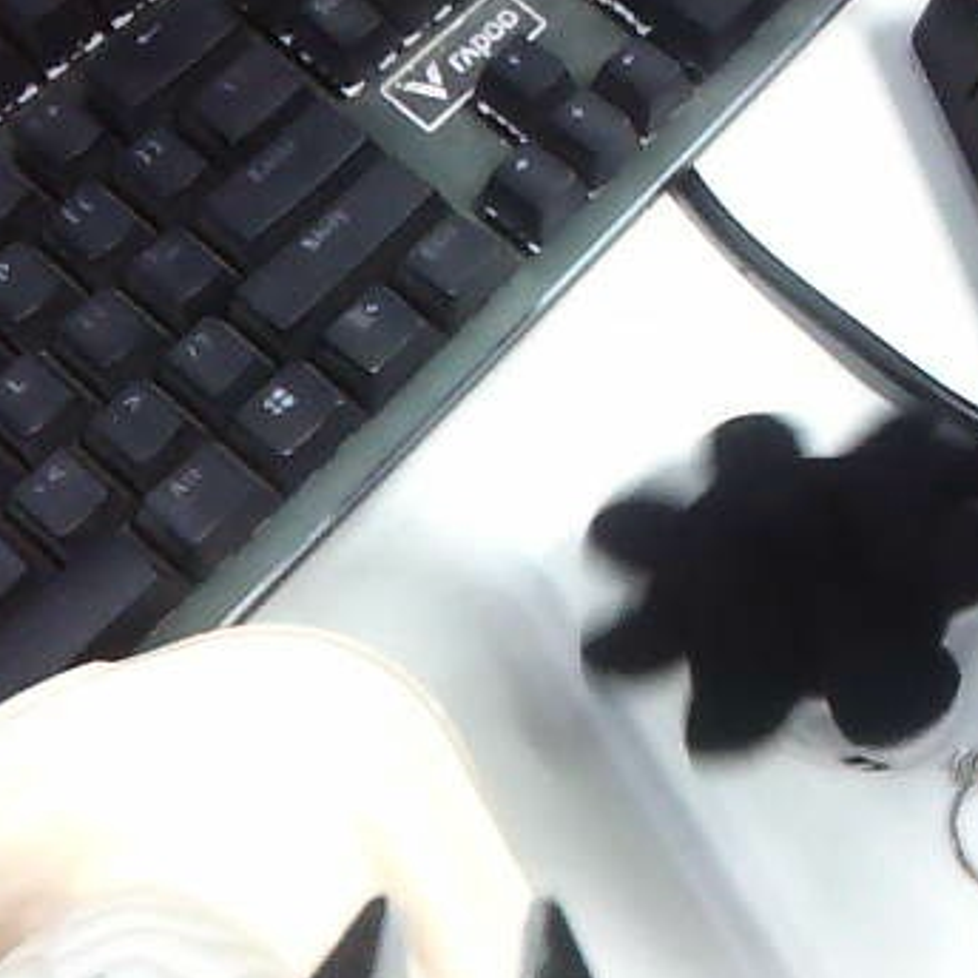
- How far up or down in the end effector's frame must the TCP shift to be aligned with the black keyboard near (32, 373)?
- Down 37 mm
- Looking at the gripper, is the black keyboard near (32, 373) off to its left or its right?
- Left
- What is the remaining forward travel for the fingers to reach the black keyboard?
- Around 157 mm
